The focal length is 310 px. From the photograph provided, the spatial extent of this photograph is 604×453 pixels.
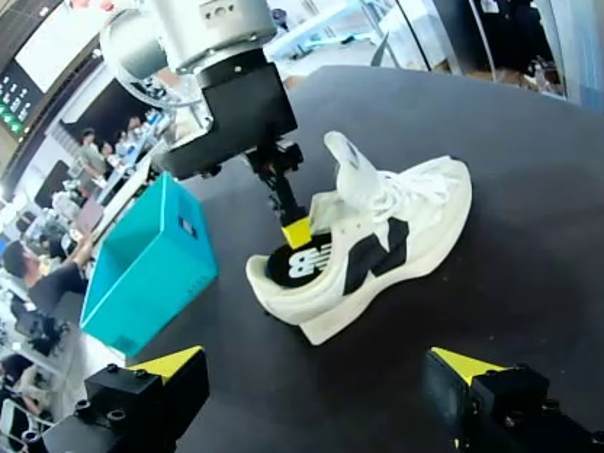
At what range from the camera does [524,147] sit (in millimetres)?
340

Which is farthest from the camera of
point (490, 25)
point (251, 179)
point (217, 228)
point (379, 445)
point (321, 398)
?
point (490, 25)

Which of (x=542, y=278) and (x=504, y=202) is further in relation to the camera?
(x=504, y=202)

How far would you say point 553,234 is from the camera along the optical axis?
0.25 meters

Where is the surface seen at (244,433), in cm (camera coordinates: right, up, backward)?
(-7.5, -25.5, -31.5)

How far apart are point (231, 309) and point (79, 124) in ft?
24.34

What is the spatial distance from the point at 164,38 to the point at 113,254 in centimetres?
77.3

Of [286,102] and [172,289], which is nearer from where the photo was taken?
[286,102]

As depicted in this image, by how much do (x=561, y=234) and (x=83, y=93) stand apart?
8.07 meters

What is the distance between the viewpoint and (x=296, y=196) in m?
0.57

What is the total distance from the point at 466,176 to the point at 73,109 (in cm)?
805.1

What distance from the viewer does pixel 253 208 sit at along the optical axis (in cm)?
63.9

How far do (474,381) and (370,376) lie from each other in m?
0.25

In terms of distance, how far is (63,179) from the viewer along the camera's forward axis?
214.18 inches

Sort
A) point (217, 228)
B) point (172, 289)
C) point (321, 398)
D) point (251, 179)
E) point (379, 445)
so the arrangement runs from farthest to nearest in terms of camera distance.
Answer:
point (251, 179)
point (217, 228)
point (172, 289)
point (321, 398)
point (379, 445)

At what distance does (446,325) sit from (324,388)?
0.15 metres

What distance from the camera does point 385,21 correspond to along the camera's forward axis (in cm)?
186.1

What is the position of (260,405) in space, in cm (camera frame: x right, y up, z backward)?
(-5.4, -22.0, -33.1)

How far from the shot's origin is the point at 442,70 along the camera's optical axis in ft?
6.10

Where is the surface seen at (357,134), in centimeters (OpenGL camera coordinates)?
(11.2, 18.8, -59.7)

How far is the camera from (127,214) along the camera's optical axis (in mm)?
776

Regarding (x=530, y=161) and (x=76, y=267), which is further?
(x=76, y=267)

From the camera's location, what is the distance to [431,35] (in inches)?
66.41
